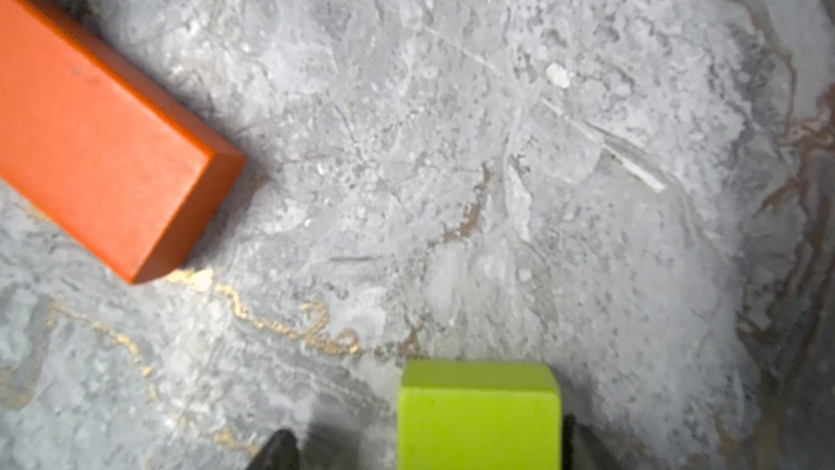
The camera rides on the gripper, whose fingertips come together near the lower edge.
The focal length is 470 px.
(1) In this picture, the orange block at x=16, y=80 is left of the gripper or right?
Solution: It's left for the orange block at x=16, y=80.
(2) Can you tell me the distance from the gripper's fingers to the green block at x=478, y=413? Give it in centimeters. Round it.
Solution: It measures 2 centimeters.
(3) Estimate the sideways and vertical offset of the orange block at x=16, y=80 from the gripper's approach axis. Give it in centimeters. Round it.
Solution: It's 8 centimeters left and 7 centimeters up.
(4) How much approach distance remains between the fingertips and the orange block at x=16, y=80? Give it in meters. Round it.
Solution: It's 0.02 meters.
